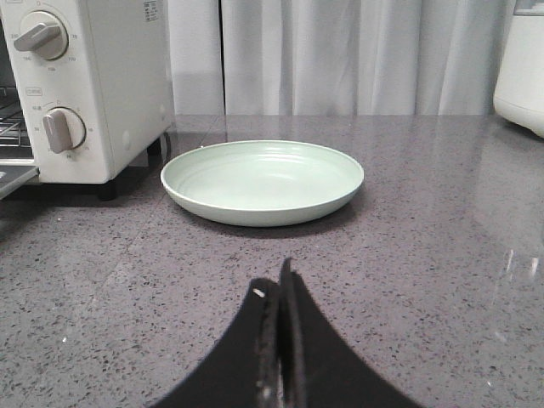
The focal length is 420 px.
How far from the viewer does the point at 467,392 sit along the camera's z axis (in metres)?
0.203

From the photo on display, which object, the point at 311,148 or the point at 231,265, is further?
the point at 311,148

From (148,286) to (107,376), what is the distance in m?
0.075

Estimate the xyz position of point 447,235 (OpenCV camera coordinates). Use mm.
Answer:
(146, 34, 345)

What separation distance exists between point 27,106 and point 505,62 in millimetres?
630

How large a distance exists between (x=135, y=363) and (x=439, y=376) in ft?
0.511

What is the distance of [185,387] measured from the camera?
0.067 metres

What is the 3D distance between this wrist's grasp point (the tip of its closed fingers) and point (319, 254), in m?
0.204

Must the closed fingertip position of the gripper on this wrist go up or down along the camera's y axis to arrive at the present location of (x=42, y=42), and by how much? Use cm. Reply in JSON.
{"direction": "up", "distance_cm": 14.6}

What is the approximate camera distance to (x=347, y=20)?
0.686m

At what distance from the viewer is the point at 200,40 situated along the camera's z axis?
70.7cm

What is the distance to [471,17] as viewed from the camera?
2.216ft

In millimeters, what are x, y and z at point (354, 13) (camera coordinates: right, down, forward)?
(138, -292, 681)

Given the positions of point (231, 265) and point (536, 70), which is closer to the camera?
point (231, 265)

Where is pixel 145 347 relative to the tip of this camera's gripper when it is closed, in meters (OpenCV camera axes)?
(-0.071, 0.052, 0.115)

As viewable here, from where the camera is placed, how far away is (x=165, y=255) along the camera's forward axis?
317 millimetres

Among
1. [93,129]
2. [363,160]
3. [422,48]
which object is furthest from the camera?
[422,48]

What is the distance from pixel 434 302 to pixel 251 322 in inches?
8.37

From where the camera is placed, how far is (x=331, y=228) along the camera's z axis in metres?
0.356

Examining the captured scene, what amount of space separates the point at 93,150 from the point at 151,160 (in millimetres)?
156

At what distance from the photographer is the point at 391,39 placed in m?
0.690

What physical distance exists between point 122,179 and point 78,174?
0.285 feet

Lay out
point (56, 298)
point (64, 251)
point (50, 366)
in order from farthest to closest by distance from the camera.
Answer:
1. point (64, 251)
2. point (56, 298)
3. point (50, 366)

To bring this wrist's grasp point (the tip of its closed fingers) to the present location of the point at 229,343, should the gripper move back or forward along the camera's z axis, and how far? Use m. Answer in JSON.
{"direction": "back", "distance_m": 0.036}

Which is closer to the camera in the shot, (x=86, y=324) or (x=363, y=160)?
(x=86, y=324)

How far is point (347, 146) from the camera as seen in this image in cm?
57.9

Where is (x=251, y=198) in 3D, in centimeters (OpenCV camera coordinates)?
(-1.8, 0.4, 40.5)
